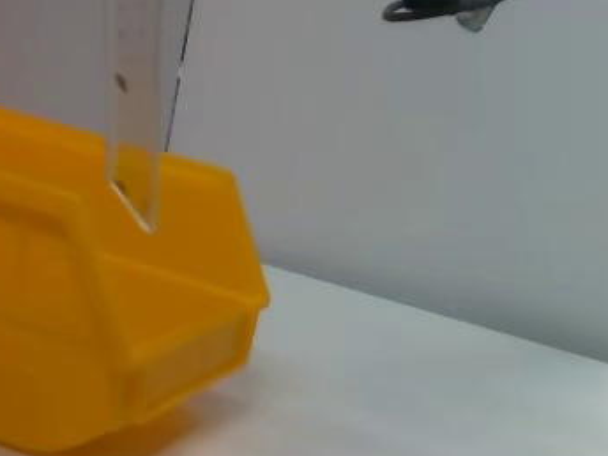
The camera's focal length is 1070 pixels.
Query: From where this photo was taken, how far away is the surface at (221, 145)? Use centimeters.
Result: Approx. 89.5 centimetres
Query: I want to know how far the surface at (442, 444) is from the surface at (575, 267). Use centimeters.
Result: Approx. 29.7 centimetres
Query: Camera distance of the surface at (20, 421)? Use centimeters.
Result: Approx. 46.7 centimetres
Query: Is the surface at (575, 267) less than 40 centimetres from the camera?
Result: No
